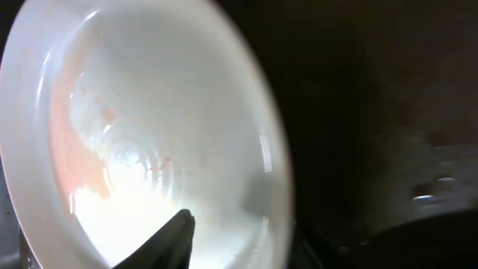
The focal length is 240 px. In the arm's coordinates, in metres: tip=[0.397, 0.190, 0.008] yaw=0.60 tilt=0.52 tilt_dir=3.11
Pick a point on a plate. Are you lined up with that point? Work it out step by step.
Plate: at (134, 127)
Going straight down, the gripper lands at: (246, 212)
Error right in the image ≈ -0.063 m
Error up in the image ≈ 0.033 m
Image right, in the arm's axes = (cos(yaw), sin(yaw)) = (cos(0.60), sin(0.60)) = (0.825, 0.565)
Image up, in the arm's axes = (-sin(yaw), cos(yaw)) = (-0.565, 0.825)
Move = error right × image right + error up × image up = -0.063 × (0.825, 0.565) + 0.033 × (-0.565, 0.825) = (-0.071, -0.008) m
New position = tip + move = (0.397, 0.190) + (-0.071, -0.008) = (0.326, 0.182) m
Distance to move = √((-0.071)² + (-0.008)²) = 0.071 m
Lined up (within 0.02 m)? 0.071 ≥ 0.02, so no
